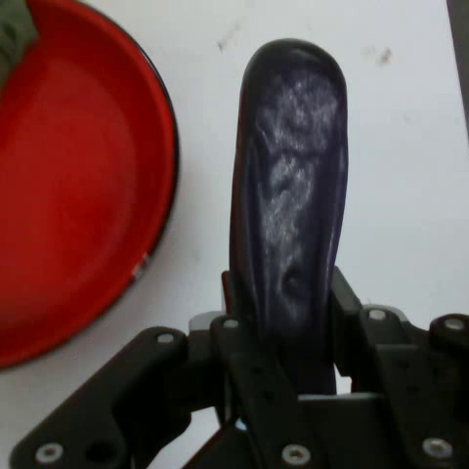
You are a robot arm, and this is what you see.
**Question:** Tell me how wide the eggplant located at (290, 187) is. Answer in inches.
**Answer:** 1.3 inches.

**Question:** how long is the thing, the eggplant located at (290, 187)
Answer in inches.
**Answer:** 3.5 inches.

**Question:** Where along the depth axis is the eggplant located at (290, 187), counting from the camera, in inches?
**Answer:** 6.7 inches.

